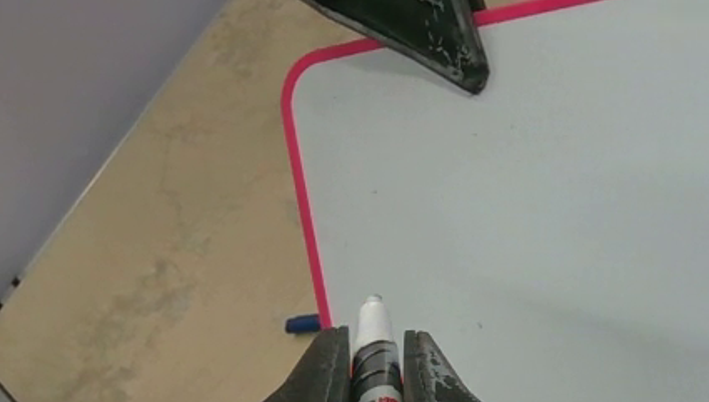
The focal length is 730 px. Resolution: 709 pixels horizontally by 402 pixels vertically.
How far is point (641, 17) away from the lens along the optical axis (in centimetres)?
24.8

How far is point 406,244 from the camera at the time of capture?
0.323m

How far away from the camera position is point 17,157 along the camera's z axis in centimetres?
78.5

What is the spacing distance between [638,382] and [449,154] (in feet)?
0.388

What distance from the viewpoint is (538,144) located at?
27.9 cm

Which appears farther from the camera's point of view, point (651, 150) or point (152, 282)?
point (152, 282)

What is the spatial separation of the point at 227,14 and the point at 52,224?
1.009 feet

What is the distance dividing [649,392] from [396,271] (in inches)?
4.66

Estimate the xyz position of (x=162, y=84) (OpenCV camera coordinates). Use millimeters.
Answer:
(-228, -139, 881)

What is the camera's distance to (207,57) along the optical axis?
795mm

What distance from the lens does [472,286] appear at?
1.002ft

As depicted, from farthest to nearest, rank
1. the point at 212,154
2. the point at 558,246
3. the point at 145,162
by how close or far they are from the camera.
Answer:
the point at 145,162 > the point at 212,154 > the point at 558,246

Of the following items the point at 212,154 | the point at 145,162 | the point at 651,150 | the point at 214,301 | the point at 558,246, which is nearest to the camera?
the point at 651,150

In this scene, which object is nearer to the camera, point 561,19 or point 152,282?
point 561,19

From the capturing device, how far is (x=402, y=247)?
0.325 m

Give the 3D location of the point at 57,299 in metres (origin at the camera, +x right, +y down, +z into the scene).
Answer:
(-0.282, 0.094, 0.701)

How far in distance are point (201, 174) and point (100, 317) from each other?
15.7 cm

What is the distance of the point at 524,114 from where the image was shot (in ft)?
0.918

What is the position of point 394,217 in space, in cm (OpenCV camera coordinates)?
(1.8, 0.8, 32.4)

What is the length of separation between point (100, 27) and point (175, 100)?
12.6cm

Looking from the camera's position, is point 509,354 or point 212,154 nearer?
point 509,354

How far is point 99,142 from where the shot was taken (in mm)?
843

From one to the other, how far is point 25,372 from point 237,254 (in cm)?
24.1
